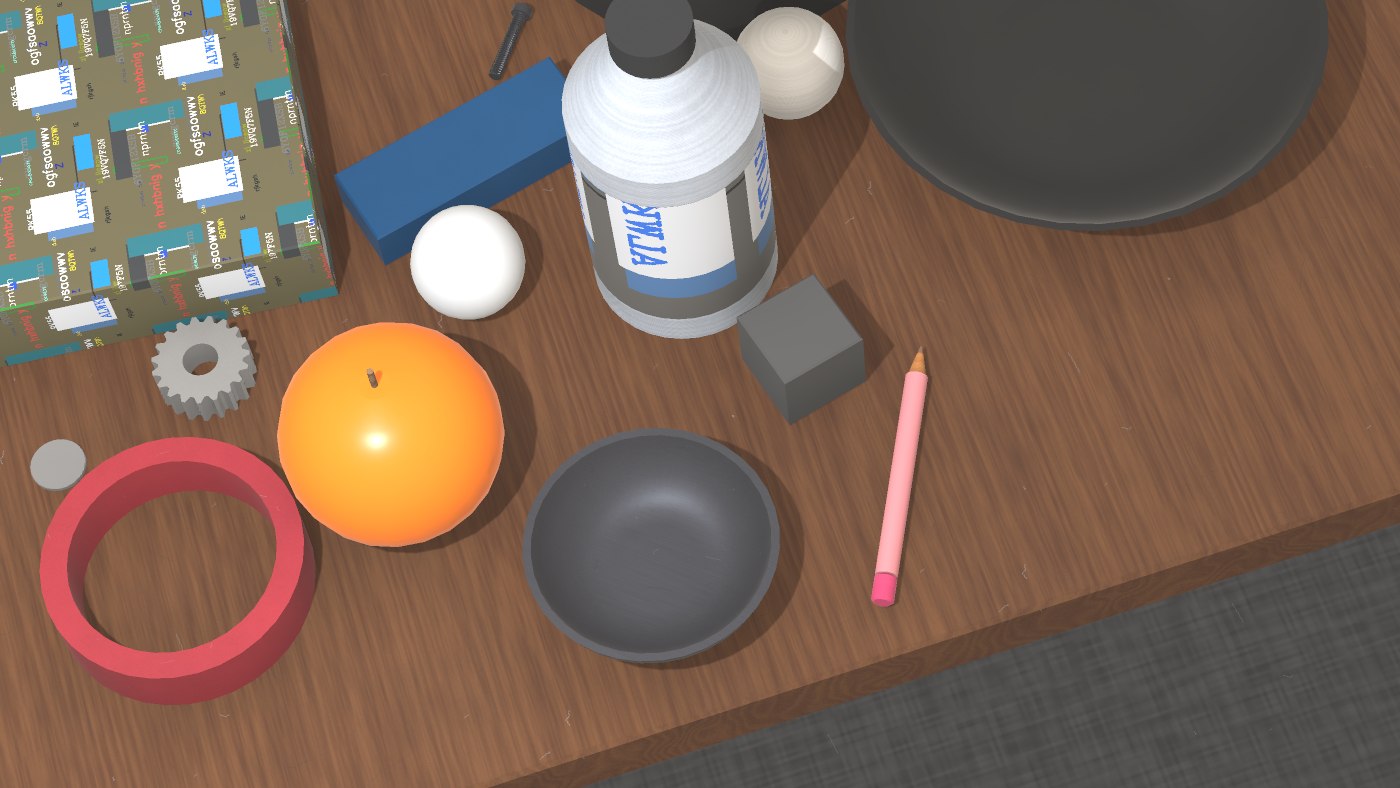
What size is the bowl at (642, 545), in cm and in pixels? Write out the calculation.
True size ≈ 9.1 cm
Edges: (523, 545), (779, 545)
Apparent size = 779 - 523 = 256 px
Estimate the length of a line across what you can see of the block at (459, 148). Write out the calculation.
True size ≈ 4.0 cm
Edges: (441, 116), (491, 206)
Apparent size = sqrt((491 - 441)^2 + (206 - 116)^2) = 103 px
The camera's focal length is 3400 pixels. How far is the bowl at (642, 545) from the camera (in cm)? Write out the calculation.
Distance = focal length * true size / apparent size = 3400 * 9.1 / 256 = 120.9 cm
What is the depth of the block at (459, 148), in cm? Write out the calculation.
Distance = focal length * true size / apparent size = 3400 * 4.0 / 103 = 132.0 cm
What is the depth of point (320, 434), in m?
1.187
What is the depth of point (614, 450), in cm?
122.7
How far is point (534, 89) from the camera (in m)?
1.305
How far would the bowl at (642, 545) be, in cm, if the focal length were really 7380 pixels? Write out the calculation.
Distance = focal length * true size / apparent size = 7380 * 9.1 / 256 = 262.3 cm
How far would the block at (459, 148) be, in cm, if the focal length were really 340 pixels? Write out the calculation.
Distance = focal length * true size / apparent size = 340 * 4.0 / 103 = 13.2 cm
